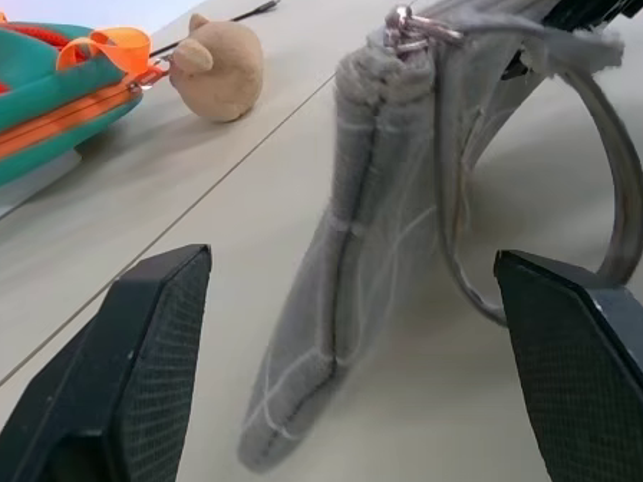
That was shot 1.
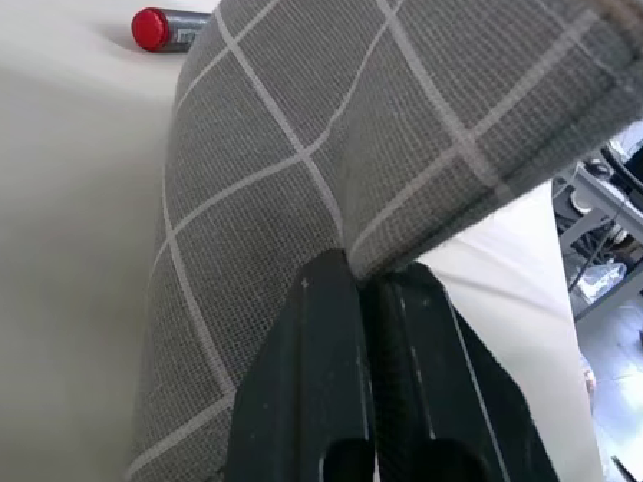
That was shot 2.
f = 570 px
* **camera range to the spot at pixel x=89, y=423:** 10.3 cm
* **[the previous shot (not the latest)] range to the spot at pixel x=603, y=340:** 6.8 cm
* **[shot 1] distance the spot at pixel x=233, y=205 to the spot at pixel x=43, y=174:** 18.6 cm
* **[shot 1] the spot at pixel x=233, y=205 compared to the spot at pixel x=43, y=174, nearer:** The spot at pixel x=233, y=205
